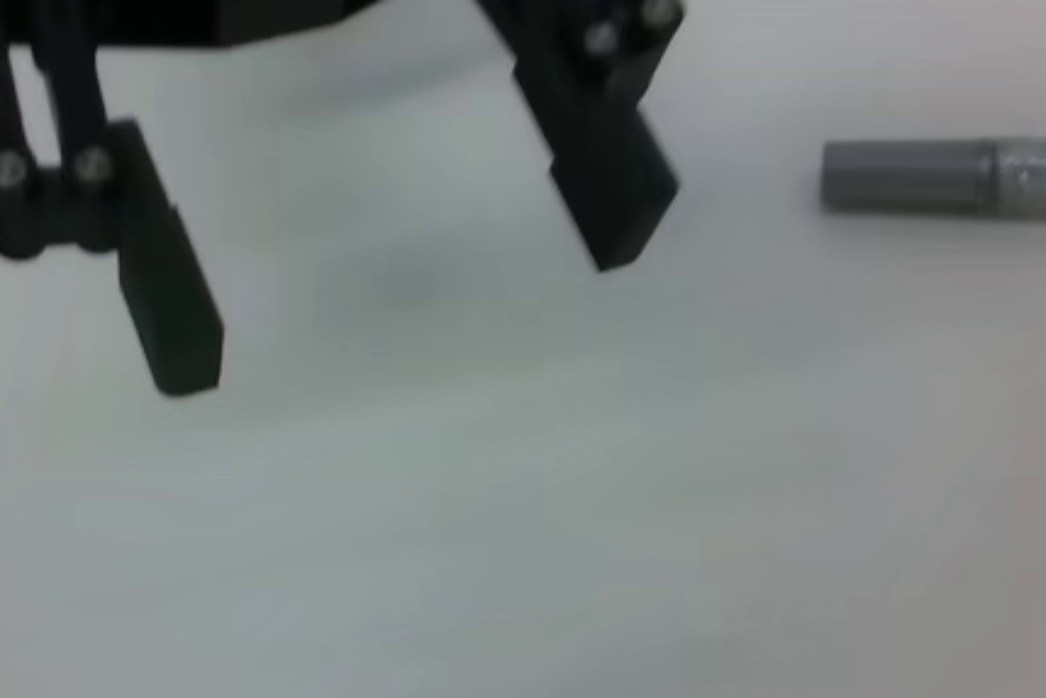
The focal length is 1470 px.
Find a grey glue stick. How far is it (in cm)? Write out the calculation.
Location: (998, 174)
Endpoints: (993, 219), (994, 141)
Size in pixels = √((994 - 993)² + (219 - 141)²) = 78 px
Real size ≈ 1.5 cm
Depth = focal length × real size / size in pixels = 1470 × 1.5 / 78 = 28.3 cm
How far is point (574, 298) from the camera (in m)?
0.304
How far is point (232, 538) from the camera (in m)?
0.291
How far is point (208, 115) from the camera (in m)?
0.352
